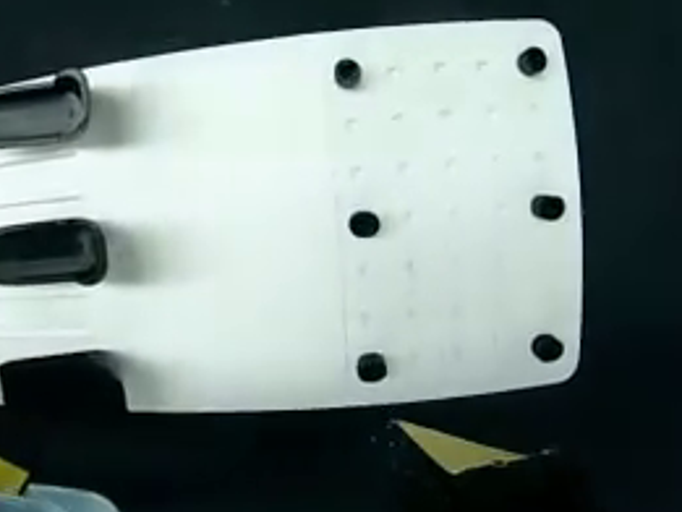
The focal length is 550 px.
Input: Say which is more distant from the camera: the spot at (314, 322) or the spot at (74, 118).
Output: The spot at (314, 322)
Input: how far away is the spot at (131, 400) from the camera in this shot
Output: About 23.8 cm
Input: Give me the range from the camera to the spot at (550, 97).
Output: About 22.3 cm
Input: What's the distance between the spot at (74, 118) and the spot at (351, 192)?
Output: About 11.5 cm
